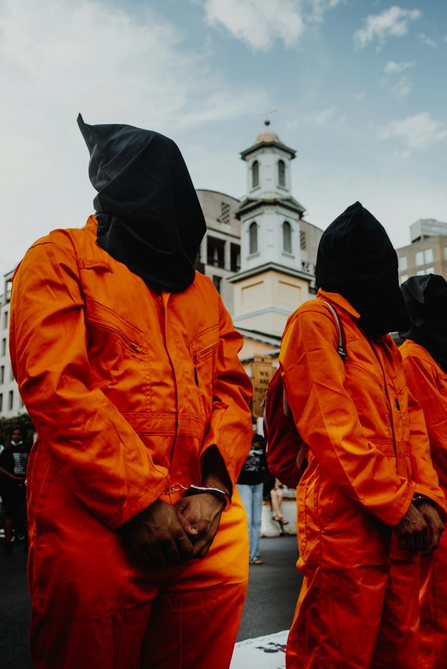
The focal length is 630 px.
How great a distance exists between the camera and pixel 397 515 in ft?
7.03

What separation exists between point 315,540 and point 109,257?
1.24 m

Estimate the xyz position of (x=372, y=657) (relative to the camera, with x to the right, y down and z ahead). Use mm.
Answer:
(529, 1146, 2185)

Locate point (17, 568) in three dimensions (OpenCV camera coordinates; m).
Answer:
(-2.84, 3.24, 8.73)

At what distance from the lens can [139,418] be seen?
5.67 ft

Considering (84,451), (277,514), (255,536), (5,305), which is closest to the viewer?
(84,451)

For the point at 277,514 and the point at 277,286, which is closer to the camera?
the point at 277,514

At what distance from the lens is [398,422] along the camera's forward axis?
2.47 m

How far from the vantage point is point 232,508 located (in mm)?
1878

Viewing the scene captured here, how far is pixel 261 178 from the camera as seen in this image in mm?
34459

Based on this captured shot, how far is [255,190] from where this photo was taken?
113 ft

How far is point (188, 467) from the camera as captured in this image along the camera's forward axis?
182 centimetres

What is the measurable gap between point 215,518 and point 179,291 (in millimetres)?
722

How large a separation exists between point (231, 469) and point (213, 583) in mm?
328

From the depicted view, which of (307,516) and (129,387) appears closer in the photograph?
(129,387)

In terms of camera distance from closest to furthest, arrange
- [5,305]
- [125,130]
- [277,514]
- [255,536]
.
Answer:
[125,130] < [255,536] < [277,514] < [5,305]

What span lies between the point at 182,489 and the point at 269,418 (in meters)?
1.09

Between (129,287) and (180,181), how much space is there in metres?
0.46

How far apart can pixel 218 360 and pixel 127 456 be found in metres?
0.61

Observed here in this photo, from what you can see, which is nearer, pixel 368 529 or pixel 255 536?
pixel 368 529

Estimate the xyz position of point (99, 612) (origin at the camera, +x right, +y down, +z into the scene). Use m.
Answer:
(-0.30, 0.68, 1.53)

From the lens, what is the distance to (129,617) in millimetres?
1574

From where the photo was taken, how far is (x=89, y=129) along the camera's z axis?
7.26 ft
